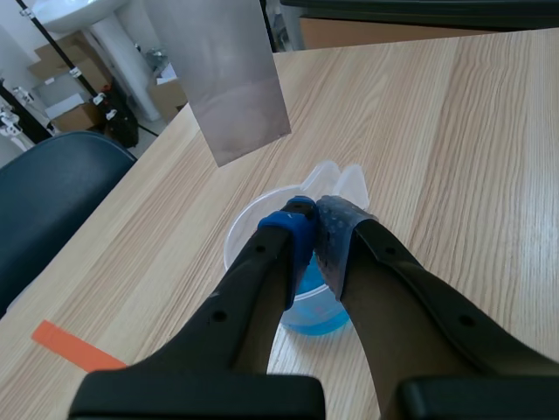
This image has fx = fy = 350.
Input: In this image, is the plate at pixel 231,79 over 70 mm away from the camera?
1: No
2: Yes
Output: 2
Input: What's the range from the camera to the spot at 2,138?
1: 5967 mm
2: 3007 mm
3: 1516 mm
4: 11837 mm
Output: 3
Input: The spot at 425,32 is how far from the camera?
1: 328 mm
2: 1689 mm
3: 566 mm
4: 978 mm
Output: 3
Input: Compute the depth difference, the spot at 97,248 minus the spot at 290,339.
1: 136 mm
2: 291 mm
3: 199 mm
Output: 1
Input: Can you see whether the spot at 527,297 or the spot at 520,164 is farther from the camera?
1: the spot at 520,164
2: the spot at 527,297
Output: 1
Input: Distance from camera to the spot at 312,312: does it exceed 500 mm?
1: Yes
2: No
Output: 2
